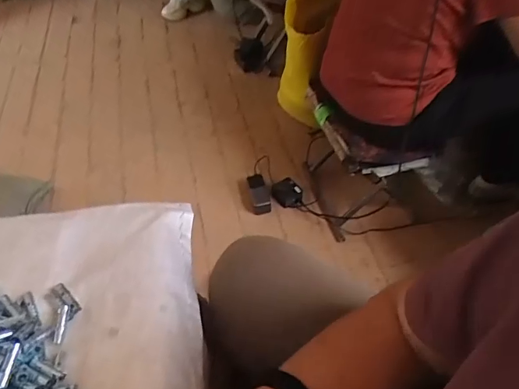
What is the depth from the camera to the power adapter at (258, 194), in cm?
146.3
